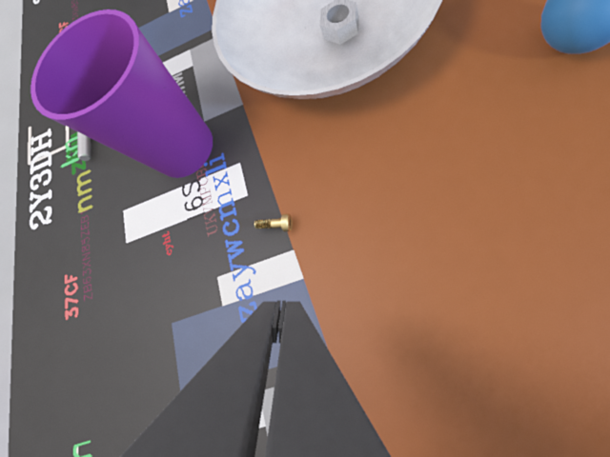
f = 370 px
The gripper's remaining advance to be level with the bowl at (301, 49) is 18 cm.
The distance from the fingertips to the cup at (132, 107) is 14 cm.
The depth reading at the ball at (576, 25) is 20 cm.
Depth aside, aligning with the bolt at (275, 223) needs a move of 1 cm to the left and 1 cm up.
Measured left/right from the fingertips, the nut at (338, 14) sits 3 cm to the right.
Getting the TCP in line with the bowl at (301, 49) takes 1 cm to the right and 13 cm up.
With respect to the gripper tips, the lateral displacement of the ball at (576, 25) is 15 cm to the right.
